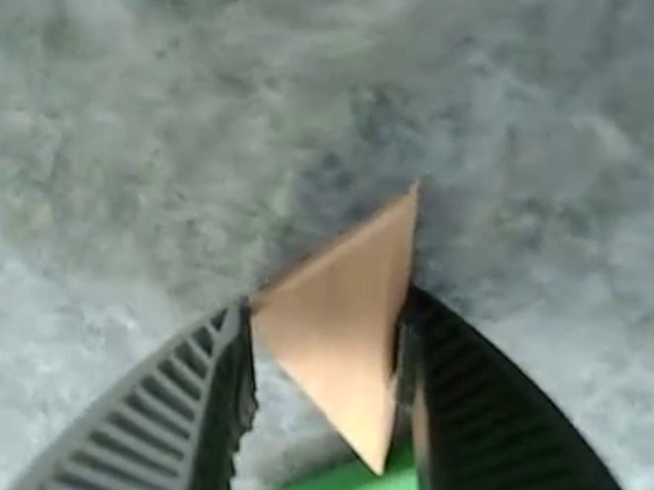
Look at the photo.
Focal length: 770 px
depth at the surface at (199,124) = 11.4 cm
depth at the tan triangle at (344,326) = 11.8 cm
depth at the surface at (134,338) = 13.3 cm
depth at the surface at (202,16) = 10.6 cm
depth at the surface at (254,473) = 14.2 cm
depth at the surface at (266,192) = 11.7 cm
